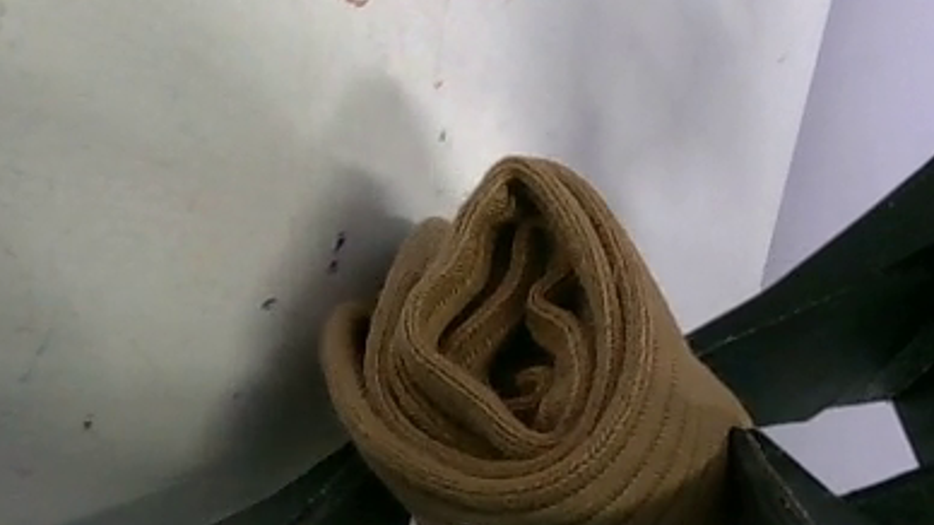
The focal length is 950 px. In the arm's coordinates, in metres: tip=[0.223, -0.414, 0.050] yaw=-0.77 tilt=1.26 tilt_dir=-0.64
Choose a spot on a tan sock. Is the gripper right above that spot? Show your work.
Tan sock: pixel (535, 386)
Going straight down, the gripper lands at: (565, 443)
Offset right in the image ≈ -0.013 m
Offset up in the image ≈ 0.026 m
Image right, in the arm's axes = (cos(yaw), sin(yaw)) = (cos(-0.77), sin(-0.77)) = (0.718, -0.696)
Image up, in the arm's axes = (-sin(yaw), cos(yaw)) = (0.696, 0.718)
Move = offset right · image right + offset up · image up = -0.013 · (0.718, -0.696) + 0.026 · (0.696, 0.718) = (0.009, 0.028) m
Goal = tip + move = (0.223, -0.414) + (0.009, 0.028) = (0.232, -0.386) m
Length of the move = √(0.009² + 0.028²) = 0.029 m
Lined up (within 0.02 m)? 0.029 ≥ 0.02, so no
